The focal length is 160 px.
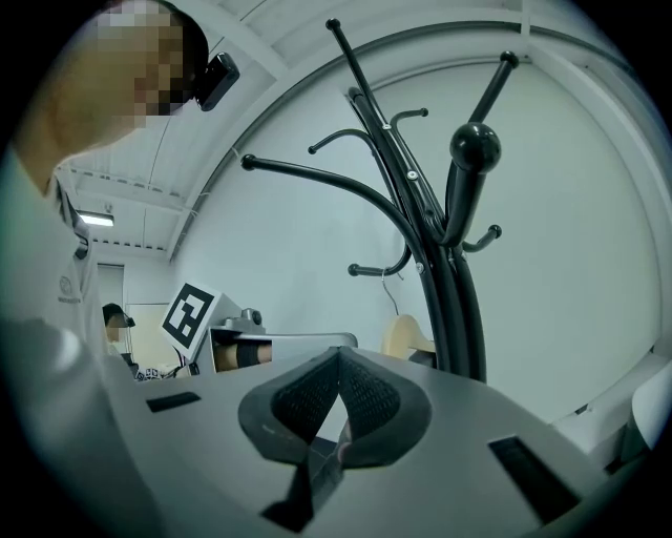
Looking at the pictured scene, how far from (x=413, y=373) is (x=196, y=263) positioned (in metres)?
1.939

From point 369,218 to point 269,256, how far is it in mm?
467

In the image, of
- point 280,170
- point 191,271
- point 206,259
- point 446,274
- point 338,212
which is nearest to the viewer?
point 446,274

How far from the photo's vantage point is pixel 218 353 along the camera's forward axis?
0.116 metres

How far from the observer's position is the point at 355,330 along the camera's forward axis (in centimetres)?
45.8

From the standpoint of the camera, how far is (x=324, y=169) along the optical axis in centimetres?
56.6

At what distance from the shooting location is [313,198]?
0.580 meters

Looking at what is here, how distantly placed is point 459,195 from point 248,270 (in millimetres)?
876

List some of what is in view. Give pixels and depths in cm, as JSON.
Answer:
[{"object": "low peg", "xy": [368, 272], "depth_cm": 23.7}]

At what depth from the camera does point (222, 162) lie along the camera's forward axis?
1120 mm

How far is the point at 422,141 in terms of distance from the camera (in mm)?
510

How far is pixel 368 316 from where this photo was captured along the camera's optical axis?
444 millimetres

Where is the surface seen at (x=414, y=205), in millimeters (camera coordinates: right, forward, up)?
(82, 153, 68)

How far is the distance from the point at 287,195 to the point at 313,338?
0.692 meters

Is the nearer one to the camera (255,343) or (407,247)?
(255,343)

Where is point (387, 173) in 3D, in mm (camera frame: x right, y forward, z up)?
(66, 184, 125)

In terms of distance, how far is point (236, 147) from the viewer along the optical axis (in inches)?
40.99

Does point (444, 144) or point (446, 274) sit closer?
point (446, 274)
